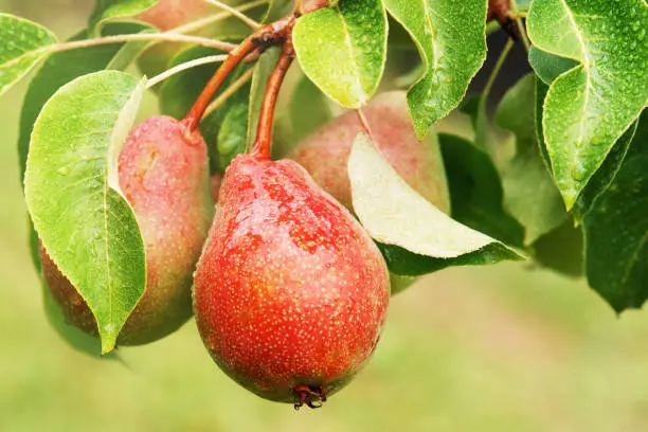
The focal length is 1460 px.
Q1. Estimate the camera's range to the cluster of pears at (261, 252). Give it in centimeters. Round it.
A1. roughly 49 centimeters

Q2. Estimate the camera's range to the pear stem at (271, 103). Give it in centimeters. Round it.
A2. roughly 54 centimeters

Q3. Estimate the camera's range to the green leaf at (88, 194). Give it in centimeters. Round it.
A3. roughly 48 centimeters

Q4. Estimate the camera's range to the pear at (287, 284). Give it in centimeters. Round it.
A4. roughly 49 centimeters

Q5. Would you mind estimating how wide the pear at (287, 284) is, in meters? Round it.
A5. roughly 0.07 meters

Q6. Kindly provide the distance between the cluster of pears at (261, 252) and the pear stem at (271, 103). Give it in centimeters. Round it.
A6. roughly 7 centimeters

